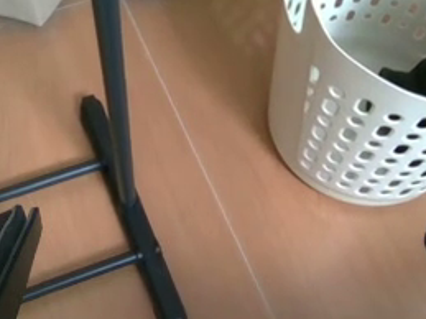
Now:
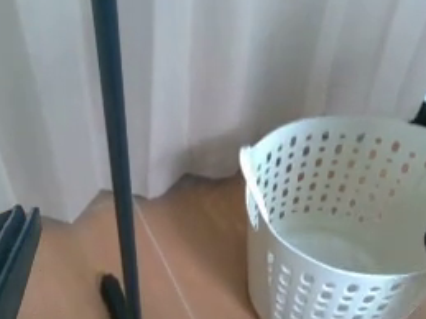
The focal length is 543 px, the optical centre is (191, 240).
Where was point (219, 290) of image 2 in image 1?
[230, 119]
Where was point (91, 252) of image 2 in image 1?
[66, 65]
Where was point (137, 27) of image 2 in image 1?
out of view
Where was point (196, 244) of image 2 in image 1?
[202, 58]
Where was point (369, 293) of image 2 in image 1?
out of view
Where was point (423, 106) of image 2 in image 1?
out of view
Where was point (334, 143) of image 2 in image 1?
out of view
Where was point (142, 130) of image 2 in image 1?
out of view
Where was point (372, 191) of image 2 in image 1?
out of view
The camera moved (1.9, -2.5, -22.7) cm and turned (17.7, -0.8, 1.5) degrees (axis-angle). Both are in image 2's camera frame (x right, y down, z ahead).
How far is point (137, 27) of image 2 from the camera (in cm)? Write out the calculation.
Match in image 1: out of view, so can't triangulate
Estimated depth ≈ 93.3 cm
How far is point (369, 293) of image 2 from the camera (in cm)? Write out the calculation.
Match in image 1: out of view, so can't triangulate
Estimated depth ≈ 83.6 cm
